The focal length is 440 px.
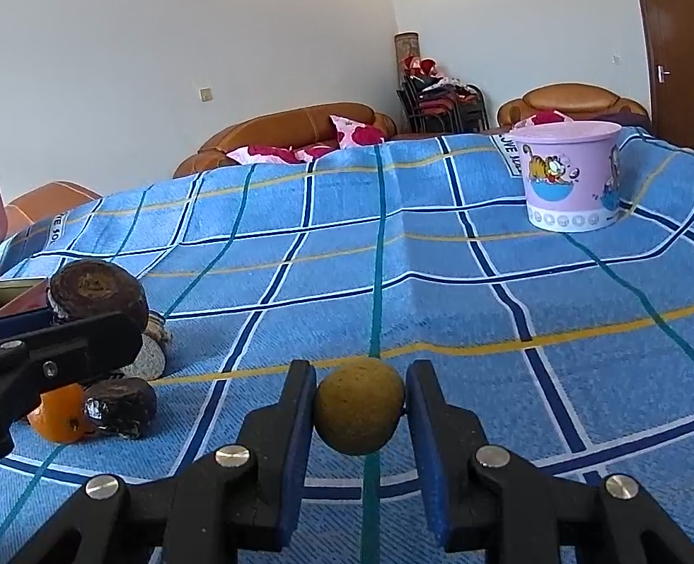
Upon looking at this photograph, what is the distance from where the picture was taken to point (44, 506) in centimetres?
13.6

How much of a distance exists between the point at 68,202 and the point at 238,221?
1095 millimetres

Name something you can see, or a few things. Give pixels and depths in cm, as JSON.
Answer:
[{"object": "dark fruit", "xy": [122, 407], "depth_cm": 17.1}, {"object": "orange", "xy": [59, 414], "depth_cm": 16.9}, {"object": "small yellow-green round fruit", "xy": [359, 408], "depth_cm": 10.6}]

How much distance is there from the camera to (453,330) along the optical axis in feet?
0.717

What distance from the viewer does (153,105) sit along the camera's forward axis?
2401 millimetres

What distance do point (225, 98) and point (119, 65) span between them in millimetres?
838

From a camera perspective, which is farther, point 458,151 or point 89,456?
point 458,151

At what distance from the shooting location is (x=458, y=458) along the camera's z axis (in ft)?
0.265

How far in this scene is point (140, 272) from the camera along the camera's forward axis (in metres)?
0.401

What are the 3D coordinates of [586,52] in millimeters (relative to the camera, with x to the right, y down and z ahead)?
(2198, -2084, 3141)

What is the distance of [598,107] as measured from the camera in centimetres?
297.7

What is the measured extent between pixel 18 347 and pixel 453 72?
4609mm

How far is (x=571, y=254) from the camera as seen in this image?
0.283 metres

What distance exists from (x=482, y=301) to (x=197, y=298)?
210 millimetres

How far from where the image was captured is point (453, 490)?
0.239ft

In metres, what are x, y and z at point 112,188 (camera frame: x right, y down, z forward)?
(-1.420, -0.545, 2.302)

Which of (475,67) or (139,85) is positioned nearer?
(139,85)

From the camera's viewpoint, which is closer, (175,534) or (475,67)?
(175,534)
